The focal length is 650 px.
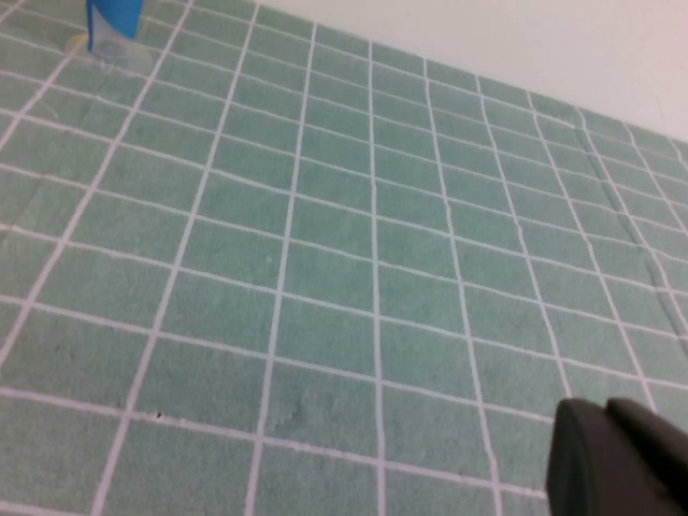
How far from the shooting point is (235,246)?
325 mm

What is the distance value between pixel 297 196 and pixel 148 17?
20.3 centimetres

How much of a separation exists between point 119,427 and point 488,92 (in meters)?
0.45

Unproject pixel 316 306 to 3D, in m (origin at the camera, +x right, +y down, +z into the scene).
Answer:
(-0.010, 0.019, 0.312)

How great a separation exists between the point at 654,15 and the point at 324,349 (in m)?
0.47

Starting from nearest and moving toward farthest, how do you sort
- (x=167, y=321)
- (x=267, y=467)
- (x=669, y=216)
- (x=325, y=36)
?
(x=267, y=467), (x=167, y=321), (x=669, y=216), (x=325, y=36)

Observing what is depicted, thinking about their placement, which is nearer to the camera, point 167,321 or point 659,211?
point 167,321

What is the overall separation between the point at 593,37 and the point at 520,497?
0.45m

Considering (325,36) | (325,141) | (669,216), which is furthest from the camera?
(325,36)

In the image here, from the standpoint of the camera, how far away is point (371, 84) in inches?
20.10

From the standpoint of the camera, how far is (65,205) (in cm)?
30.6

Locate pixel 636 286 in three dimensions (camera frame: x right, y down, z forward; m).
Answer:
(0.193, 0.013, 0.421)

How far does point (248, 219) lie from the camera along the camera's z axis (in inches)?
13.48

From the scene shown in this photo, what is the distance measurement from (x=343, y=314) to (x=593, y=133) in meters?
0.38

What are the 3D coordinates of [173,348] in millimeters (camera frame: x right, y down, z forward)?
(-67, 34, 267)

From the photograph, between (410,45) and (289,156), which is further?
(410,45)

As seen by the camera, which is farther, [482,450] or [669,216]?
[669,216]

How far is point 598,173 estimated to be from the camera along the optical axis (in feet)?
1.72

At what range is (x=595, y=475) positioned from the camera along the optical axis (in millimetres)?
87

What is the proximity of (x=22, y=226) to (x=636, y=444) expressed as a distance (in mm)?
270

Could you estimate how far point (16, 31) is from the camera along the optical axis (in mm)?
402

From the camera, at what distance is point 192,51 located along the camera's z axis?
0.46 m

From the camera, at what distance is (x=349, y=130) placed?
0.45 metres
